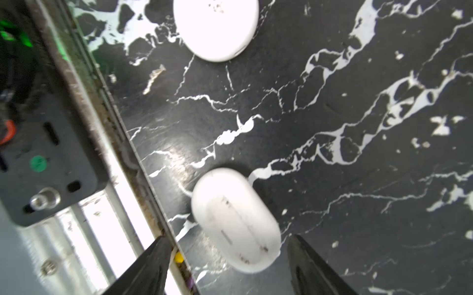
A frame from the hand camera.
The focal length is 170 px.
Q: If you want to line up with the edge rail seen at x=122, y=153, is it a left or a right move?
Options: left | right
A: left
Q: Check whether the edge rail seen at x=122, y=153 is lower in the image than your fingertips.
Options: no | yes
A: no
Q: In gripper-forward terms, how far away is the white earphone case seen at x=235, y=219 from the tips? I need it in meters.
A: 0.008 meters
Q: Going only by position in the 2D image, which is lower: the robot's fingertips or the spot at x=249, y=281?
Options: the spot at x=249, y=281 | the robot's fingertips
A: the spot at x=249, y=281
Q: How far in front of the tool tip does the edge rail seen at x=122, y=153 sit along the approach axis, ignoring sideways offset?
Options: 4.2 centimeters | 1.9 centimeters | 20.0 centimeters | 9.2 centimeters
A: 4.2 centimeters
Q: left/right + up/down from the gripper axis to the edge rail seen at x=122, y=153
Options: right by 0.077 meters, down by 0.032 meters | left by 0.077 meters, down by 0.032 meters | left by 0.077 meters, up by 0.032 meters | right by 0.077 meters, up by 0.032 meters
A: left by 0.077 meters, up by 0.032 meters
